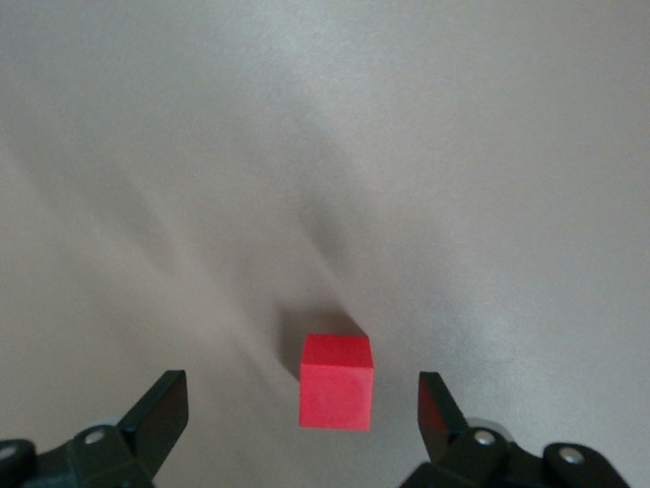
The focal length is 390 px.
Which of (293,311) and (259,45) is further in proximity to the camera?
(293,311)

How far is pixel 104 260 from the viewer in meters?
0.213

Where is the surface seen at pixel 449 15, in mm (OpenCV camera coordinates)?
(56, -107, 180)

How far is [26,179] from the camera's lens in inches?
7.98

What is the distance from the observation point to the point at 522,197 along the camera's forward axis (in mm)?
199

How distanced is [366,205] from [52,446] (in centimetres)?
23.7

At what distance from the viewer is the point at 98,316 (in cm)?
21.9

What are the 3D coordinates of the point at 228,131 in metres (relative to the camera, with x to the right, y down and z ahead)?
(-0.051, -0.059, 0.198)

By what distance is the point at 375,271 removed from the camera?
0.691 feet

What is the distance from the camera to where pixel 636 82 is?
182 mm

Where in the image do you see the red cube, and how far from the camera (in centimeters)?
(336, 381), 17.0 centimeters

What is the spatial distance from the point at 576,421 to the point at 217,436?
0.679 ft

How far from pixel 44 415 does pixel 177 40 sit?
22.4 cm

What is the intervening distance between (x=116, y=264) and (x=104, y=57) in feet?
0.344

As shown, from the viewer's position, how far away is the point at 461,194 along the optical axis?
0.658ft

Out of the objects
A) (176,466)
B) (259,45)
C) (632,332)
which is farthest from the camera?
(176,466)

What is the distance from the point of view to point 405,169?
0.199 m

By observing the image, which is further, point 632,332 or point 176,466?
point 176,466
